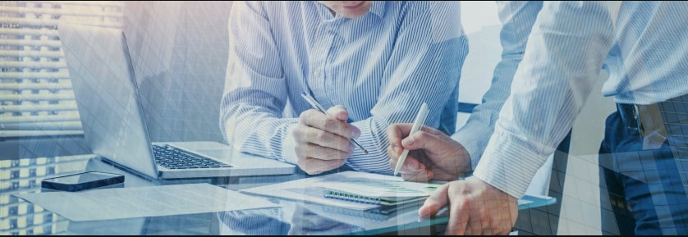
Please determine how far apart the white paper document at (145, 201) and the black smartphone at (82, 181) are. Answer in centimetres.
about 12.7cm
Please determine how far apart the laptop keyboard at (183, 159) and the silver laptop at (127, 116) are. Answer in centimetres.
about 12.5cm
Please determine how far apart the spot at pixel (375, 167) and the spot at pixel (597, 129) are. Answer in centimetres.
about 30.9cm
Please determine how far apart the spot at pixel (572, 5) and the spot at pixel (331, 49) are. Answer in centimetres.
about 39.6cm
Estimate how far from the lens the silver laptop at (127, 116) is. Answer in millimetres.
about 1563mm
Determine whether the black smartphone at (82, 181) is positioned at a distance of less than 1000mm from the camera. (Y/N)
N
